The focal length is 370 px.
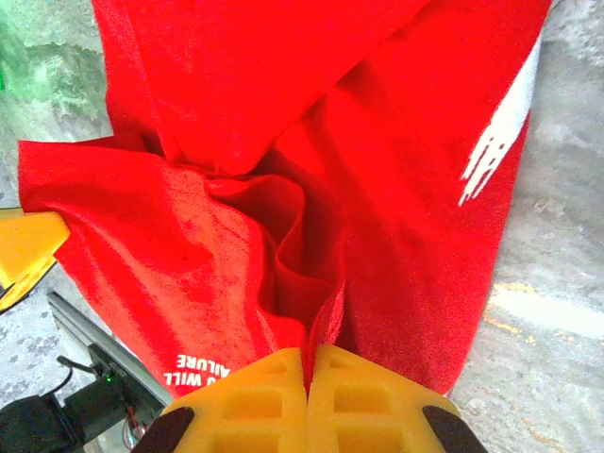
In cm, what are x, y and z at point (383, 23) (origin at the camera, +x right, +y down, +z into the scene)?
(2.4, -6.0, 10.7)

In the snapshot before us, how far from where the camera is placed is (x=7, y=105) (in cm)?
44.7

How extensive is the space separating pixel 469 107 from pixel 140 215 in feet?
0.54

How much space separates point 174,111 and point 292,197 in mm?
81

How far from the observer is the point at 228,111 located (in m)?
0.15

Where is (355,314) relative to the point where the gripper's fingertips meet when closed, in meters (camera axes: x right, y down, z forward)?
(0.020, 0.001, 0.058)

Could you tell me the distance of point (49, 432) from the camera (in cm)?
40.7

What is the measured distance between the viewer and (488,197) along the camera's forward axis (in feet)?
0.36

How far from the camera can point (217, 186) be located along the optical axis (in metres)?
0.17

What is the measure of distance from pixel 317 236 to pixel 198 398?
0.300ft

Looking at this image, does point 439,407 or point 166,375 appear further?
point 166,375

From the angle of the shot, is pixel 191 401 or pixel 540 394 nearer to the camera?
pixel 191 401

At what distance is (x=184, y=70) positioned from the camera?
17.0cm

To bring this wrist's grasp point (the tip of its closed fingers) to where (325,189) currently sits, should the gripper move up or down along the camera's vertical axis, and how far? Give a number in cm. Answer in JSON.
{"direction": "up", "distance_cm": 5.0}

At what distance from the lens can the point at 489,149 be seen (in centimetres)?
10.6

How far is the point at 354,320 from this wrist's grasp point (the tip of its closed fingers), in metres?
0.06

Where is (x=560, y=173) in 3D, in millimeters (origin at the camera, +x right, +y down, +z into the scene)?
(71, -15, 101)

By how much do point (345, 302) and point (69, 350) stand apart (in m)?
0.76

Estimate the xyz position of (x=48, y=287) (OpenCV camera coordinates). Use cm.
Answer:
(-47.0, 11.2, 67.3)

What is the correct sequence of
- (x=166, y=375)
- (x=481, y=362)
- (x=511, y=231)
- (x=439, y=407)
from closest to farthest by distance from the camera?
(x=439, y=407)
(x=511, y=231)
(x=481, y=362)
(x=166, y=375)

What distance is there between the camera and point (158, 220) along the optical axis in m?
0.20

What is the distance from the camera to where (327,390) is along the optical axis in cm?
7.0

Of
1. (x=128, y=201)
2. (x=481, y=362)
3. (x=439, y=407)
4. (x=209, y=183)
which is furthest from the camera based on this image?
(x=128, y=201)

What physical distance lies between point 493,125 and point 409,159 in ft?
0.09

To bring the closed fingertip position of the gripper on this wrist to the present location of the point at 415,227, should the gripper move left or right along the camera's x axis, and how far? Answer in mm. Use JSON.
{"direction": "right", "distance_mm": 38}

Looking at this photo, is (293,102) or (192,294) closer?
(293,102)

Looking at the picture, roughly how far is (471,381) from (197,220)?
141mm
